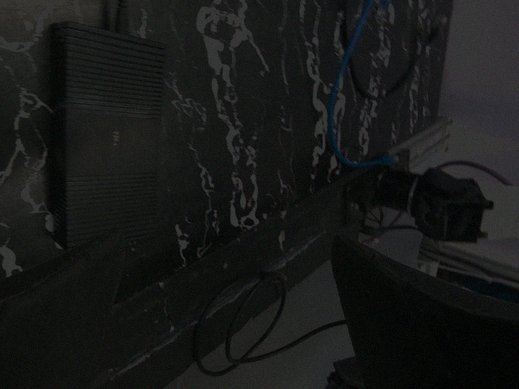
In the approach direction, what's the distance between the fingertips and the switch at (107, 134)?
9.3 cm
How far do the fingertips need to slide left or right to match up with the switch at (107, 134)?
7.8 cm to the left
